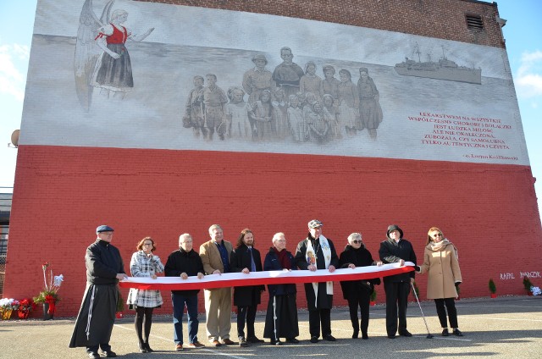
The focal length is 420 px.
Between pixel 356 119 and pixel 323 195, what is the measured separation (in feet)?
9.26

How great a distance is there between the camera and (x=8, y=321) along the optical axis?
373 inches

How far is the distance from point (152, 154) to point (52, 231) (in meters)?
3.10

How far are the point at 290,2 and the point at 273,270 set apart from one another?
1050 cm

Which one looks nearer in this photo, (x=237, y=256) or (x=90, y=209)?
(x=237, y=256)

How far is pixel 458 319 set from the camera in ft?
26.6

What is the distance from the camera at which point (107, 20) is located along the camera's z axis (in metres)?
12.1

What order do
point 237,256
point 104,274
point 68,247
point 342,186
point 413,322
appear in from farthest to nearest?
point 342,186
point 68,247
point 413,322
point 237,256
point 104,274

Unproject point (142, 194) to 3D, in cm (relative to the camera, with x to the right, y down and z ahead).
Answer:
(-337, 39, 1116)

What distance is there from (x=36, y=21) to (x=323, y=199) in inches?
367

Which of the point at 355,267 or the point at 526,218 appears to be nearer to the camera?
the point at 355,267

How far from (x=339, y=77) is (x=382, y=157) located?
295 cm

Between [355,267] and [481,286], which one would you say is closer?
[355,267]

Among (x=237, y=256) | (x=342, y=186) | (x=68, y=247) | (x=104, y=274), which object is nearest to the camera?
(x=104, y=274)

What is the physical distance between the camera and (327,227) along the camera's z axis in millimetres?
12250

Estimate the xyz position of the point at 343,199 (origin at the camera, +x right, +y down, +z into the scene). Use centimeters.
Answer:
(214, 59, 1255)

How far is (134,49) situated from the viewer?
12.1 meters

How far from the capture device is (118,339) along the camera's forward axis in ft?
22.0

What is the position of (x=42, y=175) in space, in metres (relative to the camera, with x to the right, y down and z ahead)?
(-5.76, -0.10, 10.70)

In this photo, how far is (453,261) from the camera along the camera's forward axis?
21.4 ft

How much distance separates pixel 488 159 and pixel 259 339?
37.5 feet

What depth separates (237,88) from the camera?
1262 cm

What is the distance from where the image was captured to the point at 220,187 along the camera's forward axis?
11727 mm
